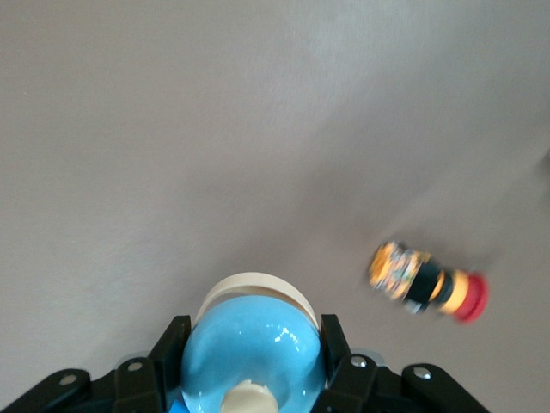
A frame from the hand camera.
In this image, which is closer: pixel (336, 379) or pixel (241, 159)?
pixel (336, 379)
